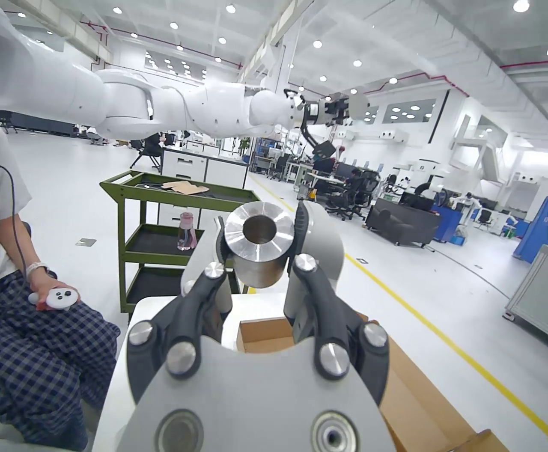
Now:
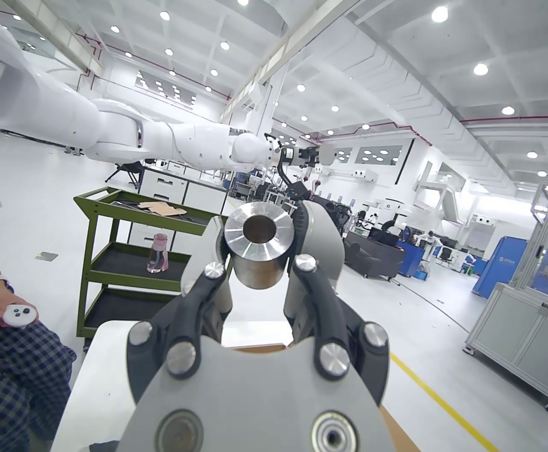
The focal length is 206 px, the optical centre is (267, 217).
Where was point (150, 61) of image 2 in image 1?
[156, 39]
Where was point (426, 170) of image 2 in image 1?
[463, 125]
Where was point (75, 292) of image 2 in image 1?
[115, 272]
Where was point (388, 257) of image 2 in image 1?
[422, 222]
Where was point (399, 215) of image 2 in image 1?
[434, 176]
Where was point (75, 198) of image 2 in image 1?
[101, 184]
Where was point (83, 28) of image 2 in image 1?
[86, 14]
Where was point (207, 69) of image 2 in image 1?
[215, 37]
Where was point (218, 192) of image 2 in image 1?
[238, 167]
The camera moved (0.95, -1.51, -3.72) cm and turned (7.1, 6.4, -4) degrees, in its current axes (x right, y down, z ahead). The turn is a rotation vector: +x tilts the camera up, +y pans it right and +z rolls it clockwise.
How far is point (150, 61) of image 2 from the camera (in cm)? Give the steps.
Match in image 1: (156, 39)
Lens distortion: too large to triangulate
Estimated depth ≈ 604.9 cm
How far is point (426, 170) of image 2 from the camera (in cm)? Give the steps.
Match in image 1: (463, 125)
Lens distortion: too large to triangulate
Estimated depth ≈ 462.8 cm
